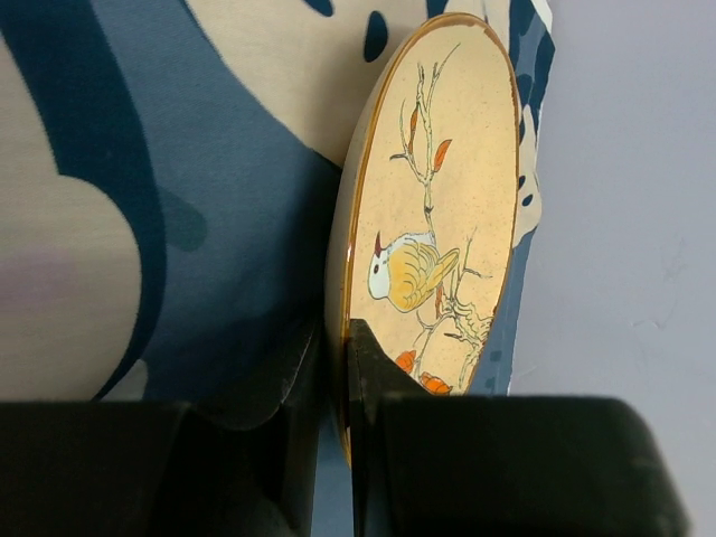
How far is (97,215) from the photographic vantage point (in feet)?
0.274

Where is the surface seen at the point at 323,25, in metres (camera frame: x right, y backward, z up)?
(-0.009, -0.131, 0.075)

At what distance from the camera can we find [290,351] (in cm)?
10.7

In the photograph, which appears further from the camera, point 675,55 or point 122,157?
point 675,55

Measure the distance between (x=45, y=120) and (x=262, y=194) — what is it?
5.3 cm

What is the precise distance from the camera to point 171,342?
0.336 feet

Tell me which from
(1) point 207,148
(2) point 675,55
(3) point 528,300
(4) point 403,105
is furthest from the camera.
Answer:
(3) point 528,300

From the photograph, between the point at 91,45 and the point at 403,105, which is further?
the point at 403,105

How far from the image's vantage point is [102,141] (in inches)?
3.24

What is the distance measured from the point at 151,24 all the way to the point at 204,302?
6.1cm

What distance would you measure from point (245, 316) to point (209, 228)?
0.028 metres

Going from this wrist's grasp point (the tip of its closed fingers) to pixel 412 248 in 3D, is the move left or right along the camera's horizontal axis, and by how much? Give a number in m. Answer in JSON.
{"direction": "right", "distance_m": 0.031}

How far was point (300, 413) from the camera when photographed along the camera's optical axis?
0.287 ft

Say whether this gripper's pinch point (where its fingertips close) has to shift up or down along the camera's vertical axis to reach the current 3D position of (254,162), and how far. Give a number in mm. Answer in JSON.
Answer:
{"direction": "up", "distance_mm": 47}

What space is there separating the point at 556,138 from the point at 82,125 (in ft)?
1.762

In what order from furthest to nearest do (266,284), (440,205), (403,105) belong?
1. (440,205)
2. (403,105)
3. (266,284)

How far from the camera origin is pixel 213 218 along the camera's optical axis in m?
0.107

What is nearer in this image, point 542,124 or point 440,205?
point 440,205

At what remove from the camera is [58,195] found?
77mm

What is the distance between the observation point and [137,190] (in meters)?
0.090

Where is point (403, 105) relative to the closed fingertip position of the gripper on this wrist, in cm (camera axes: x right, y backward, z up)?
(2.3, -0.5, 7.7)

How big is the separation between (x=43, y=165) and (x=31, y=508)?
0.215ft

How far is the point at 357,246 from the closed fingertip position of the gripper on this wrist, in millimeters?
28

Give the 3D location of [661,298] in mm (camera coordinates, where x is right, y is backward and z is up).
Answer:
(345, -483, -25)

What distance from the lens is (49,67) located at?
7.3 cm

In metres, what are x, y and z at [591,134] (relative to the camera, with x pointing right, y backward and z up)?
(0.270, -0.492, 0.160)

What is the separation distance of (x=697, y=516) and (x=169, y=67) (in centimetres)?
68.2
